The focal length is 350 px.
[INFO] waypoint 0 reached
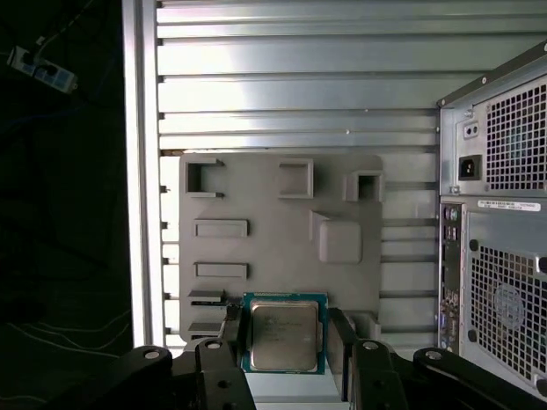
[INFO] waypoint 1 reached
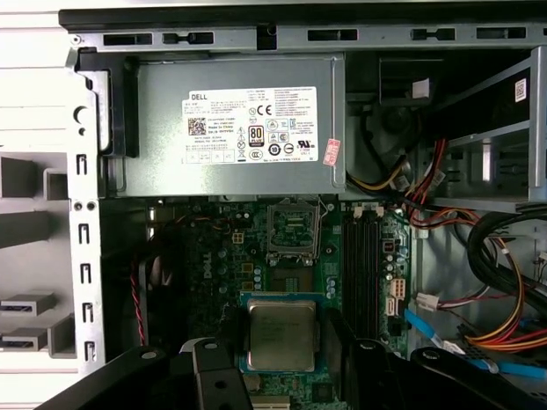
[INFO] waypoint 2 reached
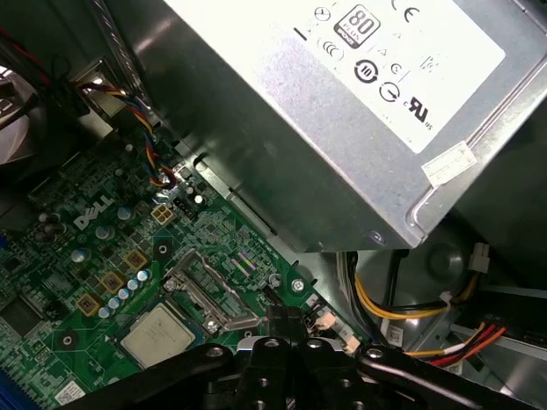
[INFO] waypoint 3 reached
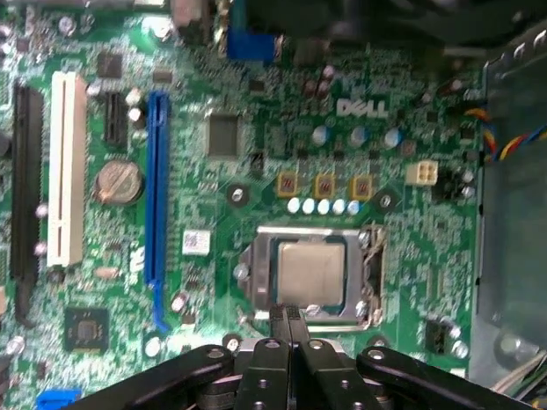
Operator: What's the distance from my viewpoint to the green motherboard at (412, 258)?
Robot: 181 mm
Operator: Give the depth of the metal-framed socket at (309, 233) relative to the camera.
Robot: 173 mm
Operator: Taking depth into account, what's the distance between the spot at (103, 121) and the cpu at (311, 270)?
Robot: 126 mm
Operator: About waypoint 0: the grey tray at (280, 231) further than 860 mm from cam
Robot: nope
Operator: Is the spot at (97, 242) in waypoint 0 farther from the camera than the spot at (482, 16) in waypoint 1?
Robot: yep
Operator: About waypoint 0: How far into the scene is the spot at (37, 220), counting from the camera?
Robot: 1218 mm
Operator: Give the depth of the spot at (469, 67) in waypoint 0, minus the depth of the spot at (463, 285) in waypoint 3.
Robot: 189 mm
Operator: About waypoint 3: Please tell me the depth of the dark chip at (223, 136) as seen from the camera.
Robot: 174 mm
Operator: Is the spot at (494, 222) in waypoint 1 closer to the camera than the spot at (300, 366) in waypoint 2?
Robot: nope
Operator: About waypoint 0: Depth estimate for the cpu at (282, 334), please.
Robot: 154 mm
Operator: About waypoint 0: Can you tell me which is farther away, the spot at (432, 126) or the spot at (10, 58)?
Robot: the spot at (10, 58)
